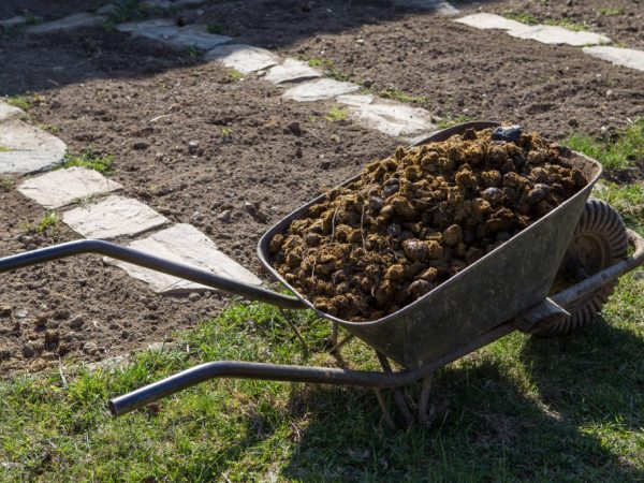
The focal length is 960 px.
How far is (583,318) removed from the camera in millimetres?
3814

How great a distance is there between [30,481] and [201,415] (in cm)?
61

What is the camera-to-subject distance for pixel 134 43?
757 cm

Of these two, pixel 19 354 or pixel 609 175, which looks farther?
pixel 609 175

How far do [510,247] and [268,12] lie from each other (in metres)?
5.74

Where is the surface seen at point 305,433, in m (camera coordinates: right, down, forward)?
(-0.06, 0.66, 3.33)

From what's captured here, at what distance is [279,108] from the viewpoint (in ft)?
20.3

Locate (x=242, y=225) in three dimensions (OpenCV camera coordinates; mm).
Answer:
(-398, -77, 4793)

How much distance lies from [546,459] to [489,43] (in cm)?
480

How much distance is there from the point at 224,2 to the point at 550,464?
646 centimetres

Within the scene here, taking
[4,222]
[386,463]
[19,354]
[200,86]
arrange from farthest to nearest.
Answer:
[200,86] → [4,222] → [19,354] → [386,463]

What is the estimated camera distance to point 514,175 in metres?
3.36

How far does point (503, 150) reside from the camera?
135 inches

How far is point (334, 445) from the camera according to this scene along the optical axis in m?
3.26

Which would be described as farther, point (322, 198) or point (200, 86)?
point (200, 86)

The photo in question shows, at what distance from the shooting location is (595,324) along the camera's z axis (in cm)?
393

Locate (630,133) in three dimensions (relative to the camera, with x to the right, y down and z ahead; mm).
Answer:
(1805, -631, 5633)

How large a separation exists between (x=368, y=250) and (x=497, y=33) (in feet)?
15.8

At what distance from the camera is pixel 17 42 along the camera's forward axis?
25.2 feet

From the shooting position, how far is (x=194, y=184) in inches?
204

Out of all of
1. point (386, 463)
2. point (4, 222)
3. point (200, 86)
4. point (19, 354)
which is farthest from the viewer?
point (200, 86)

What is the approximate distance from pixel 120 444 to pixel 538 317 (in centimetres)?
149

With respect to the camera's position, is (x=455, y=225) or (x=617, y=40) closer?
(x=455, y=225)
